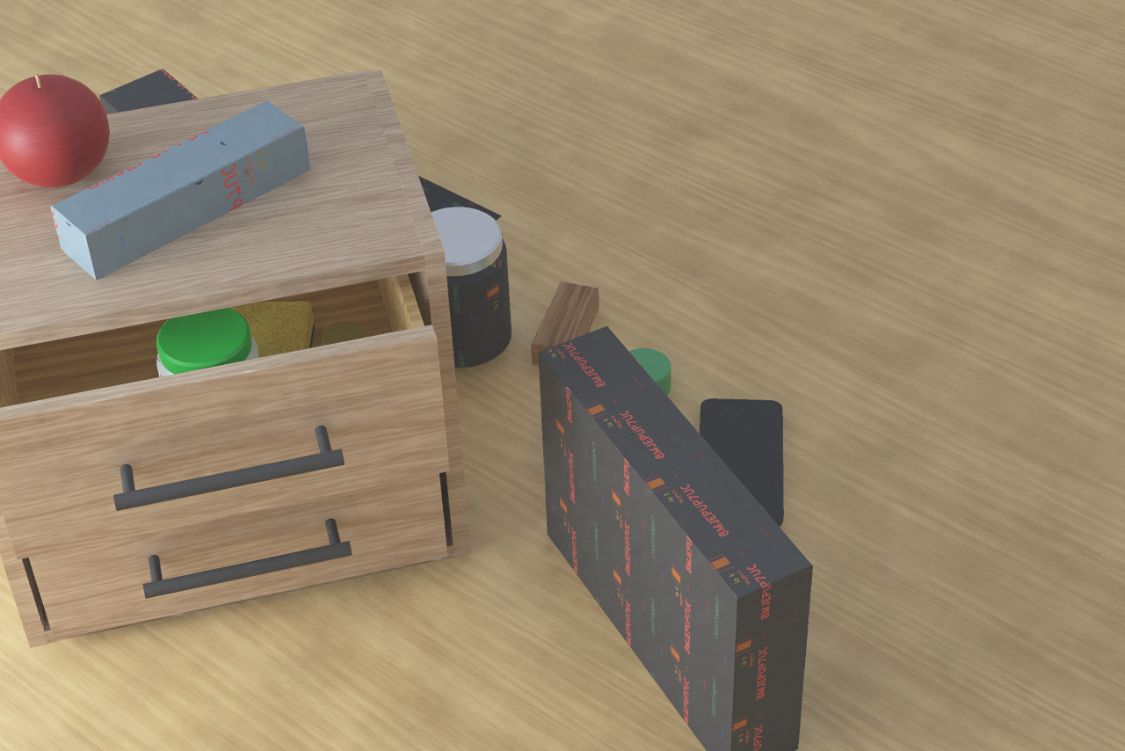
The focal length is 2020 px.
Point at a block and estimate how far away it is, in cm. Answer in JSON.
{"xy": [566, 317], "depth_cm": 174.4}
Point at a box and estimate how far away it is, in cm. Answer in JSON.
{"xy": [673, 548], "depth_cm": 135.1}
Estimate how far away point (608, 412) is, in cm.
141.0
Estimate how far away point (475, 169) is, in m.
1.946
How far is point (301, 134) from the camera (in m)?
1.421
